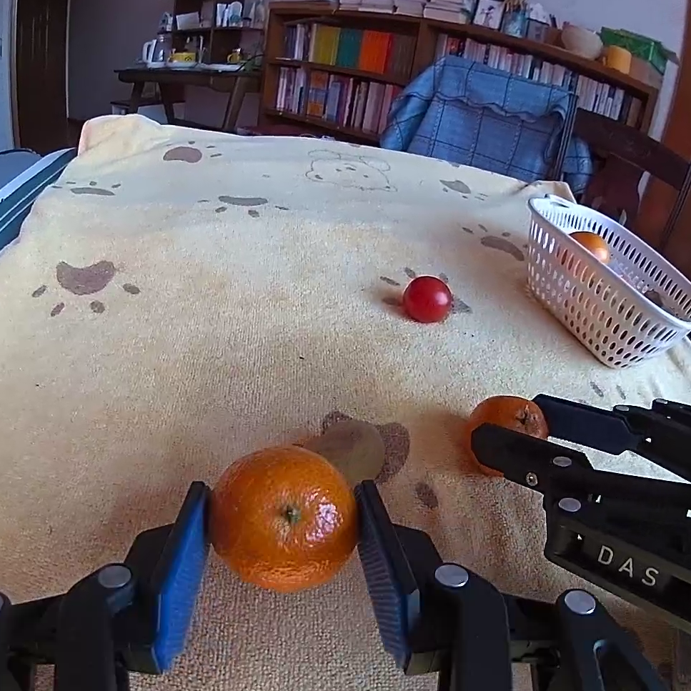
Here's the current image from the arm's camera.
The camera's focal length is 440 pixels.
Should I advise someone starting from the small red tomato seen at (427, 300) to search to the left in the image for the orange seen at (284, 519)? yes
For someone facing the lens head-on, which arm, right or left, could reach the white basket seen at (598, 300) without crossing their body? left
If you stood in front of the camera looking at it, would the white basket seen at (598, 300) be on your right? no
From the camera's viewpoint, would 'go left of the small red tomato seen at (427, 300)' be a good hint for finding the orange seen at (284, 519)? yes
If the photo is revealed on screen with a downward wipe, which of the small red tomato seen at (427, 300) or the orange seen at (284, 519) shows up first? the small red tomato
